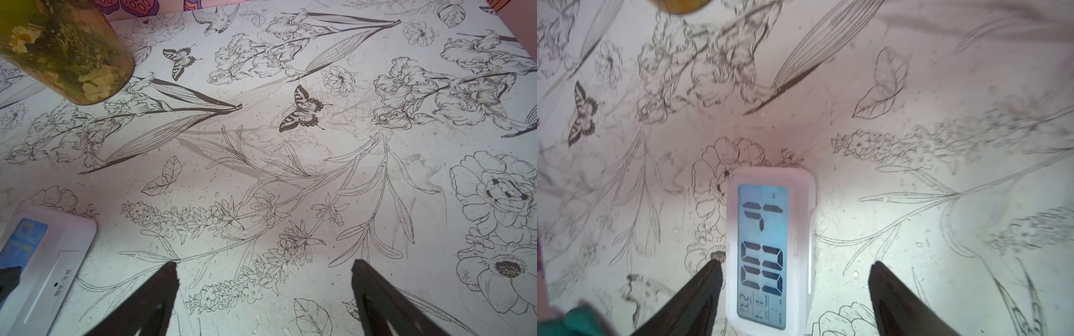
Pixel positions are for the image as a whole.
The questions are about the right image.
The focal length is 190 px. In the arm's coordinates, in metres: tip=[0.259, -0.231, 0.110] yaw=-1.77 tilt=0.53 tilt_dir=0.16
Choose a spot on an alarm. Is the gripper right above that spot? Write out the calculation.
Alarm: at (769, 250)
Where the gripper would land: (816, 220)
Gap right in the image: about -0.035 m
Gap up in the image: about -0.014 m
Image right, in the arm's axes = (cos(yaw), sin(yaw)) = (cos(-1.77), sin(-1.77)) = (-0.198, -0.980)
Image up, in the arm's axes = (-sin(yaw), cos(yaw)) = (0.980, -0.198)
Move = gap right * image right + gap up * image up = -0.035 * (-0.198, -0.980) + (-0.014) * (0.980, -0.198) = (-0.007, 0.037) m
New position = tip + move = (0.259, -0.231) + (-0.007, 0.037) = (0.252, -0.194) m
Length of the move = sqrt((-0.007)^2 + 0.037^2) = 0.038 m
Lined up (within 0.02 m)? 0.038 >= 0.02, so no
